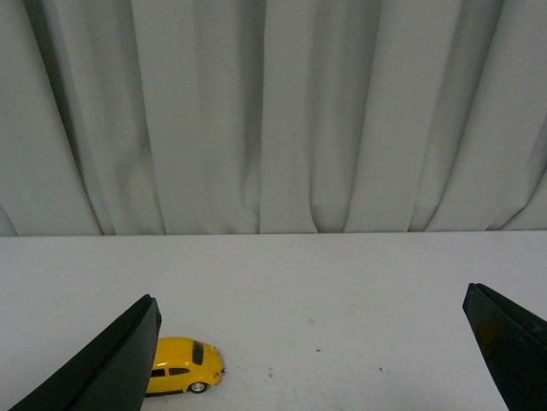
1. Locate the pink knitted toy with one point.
Not in the image.
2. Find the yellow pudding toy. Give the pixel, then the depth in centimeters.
Not in this picture.
